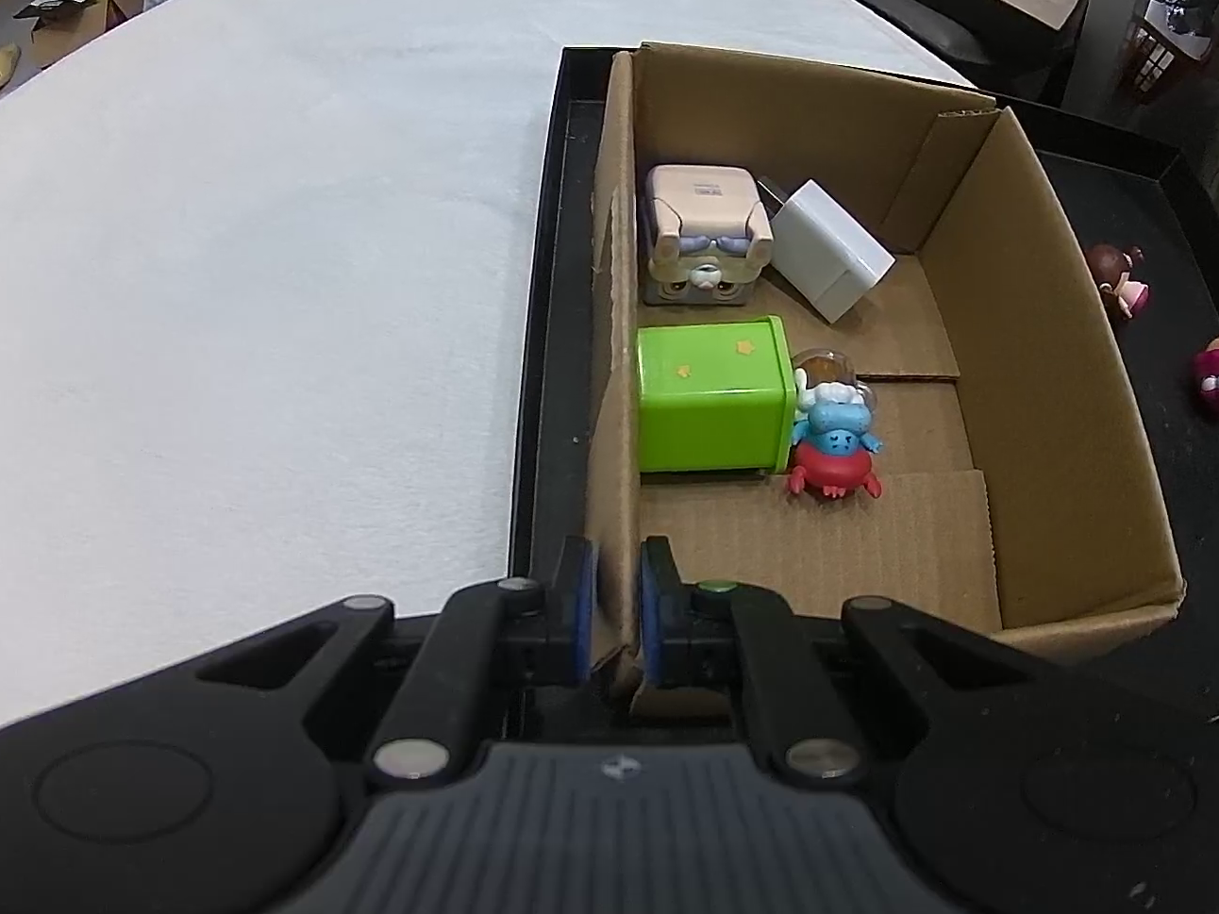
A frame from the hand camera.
Question: What's the grasp width for the white charger at <829, 248>? [centimetres] A rough figure will do.
Answer: Side to side, the width of the white charger at <829, 248> is about 5cm.

Question: What's the z-distance of the cardboard box at <1051, 361> from the camera? [centimetres] A rough figure will do.
Answer: From the viewpoint of this photo, the cardboard box at <1051, 361> is 20cm away.

Question: What distance is the green cube at <707, 404> from the camera at? [centimetres] A rough figure will do.
Answer: The picture puts the green cube at <707, 404> at a depth of 21cm.

Question: Compute the norm of the vector from the white-covered table at <249, 248> to the white charger at <829, 248>. [centimetres] A rough figure will do.
Answer: The straight-line distance between the white-covered table at <249, 248> and the white charger at <829, 248> is 26cm.

Question: How much distance separates the camera from the white-covered table at <249, 248>? [centimetres] A rough figure will do.
Answer: Measured from the camera, the white-covered table at <249, 248> is 30cm away.

Question: the doll at <1117, 276> or the blue-and-red crab toy at <834, 451> nearer to camera
Answer: Of the two, the doll at <1117, 276> and the blue-and-red crab toy at <834, 451>, the one nearest the camera is the blue-and-red crab toy.

